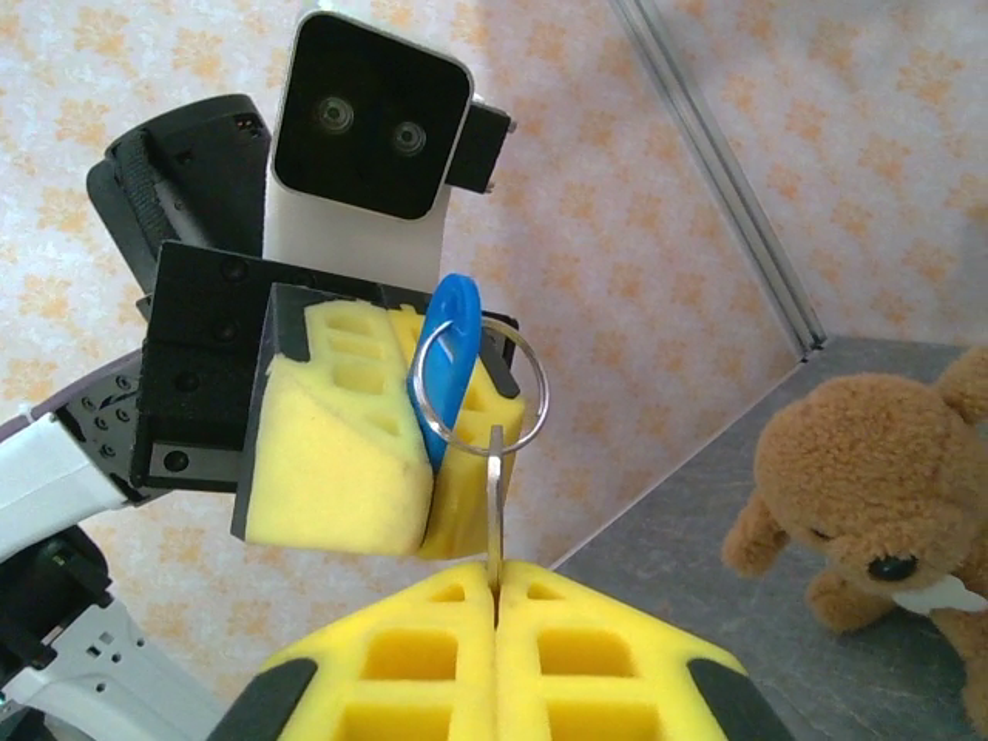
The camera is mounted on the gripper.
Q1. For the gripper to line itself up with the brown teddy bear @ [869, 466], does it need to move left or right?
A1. right

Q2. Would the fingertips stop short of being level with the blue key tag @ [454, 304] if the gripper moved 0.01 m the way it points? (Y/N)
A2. Y

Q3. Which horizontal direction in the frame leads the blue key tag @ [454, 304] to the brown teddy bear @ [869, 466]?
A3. right

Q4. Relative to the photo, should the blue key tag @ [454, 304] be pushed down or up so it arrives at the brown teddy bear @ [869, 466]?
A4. down

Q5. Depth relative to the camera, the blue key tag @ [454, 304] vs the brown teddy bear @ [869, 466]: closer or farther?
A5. closer

